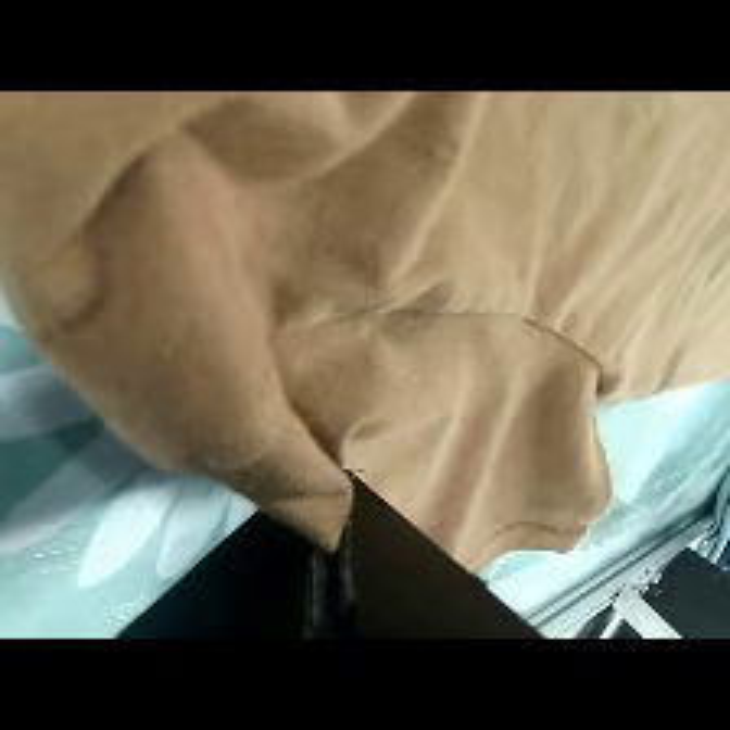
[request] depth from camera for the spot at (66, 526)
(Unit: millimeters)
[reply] 138
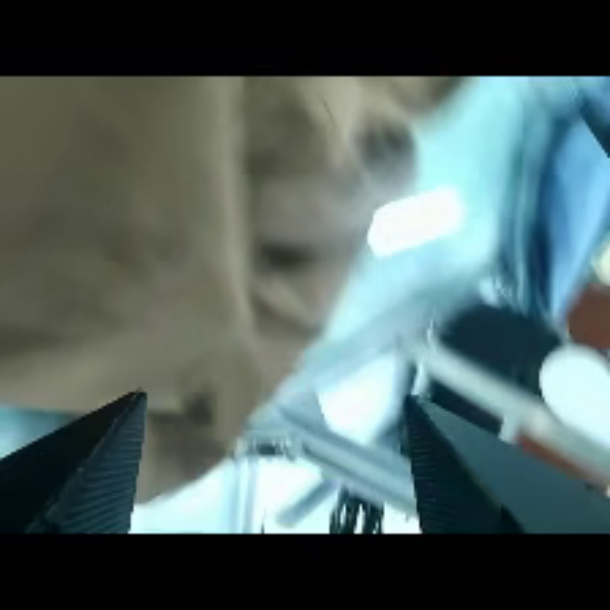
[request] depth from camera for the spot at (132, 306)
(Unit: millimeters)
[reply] 281
